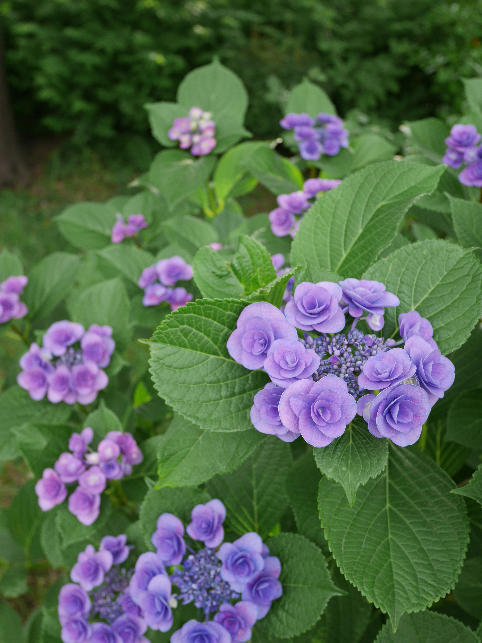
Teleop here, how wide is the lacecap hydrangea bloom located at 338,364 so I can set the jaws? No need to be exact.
about 0.13 m
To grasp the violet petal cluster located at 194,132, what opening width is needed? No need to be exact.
about 0.05 m
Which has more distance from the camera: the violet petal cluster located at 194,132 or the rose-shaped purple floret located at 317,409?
the violet petal cluster
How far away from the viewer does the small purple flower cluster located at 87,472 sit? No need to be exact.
about 0.58 m
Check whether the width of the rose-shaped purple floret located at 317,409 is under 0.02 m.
no
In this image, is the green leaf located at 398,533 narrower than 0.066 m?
no
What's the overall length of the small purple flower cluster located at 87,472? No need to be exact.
about 0.10 m
